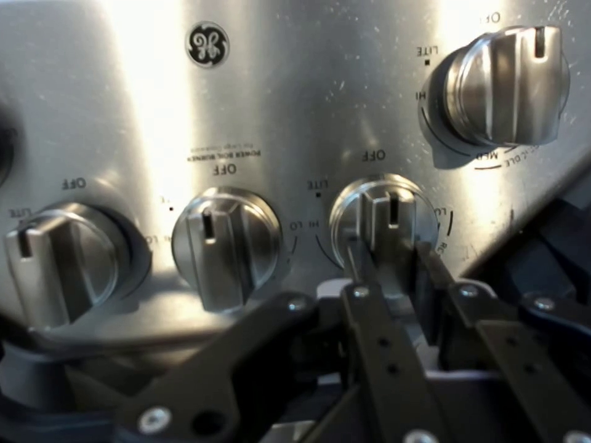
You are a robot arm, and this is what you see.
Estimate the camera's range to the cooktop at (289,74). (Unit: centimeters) I'd estimate 17.5 cm.
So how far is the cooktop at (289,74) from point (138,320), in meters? I'd say 0.126 m.
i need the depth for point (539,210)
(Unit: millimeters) Approximately 196 mm.
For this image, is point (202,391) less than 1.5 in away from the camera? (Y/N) N
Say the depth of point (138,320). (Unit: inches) Estimated at 8.1 in.
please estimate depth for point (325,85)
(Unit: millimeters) 177 mm, roughly.
